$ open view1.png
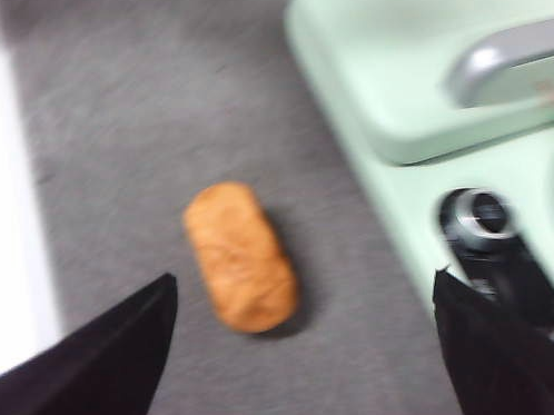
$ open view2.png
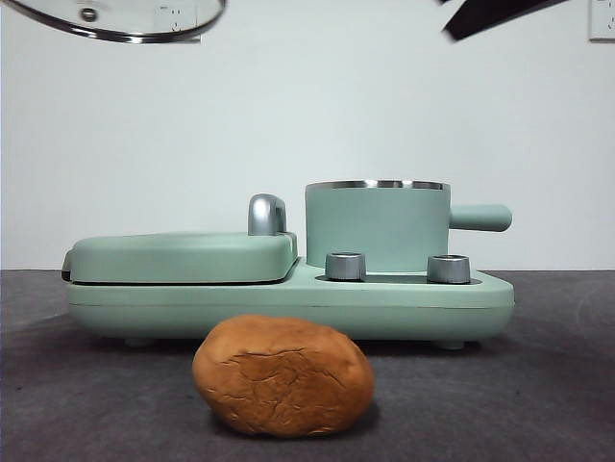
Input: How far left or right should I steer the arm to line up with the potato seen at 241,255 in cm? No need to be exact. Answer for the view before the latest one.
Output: The lateral shift required before the jaws line up with the potato seen at 241,255 is 4 cm left.
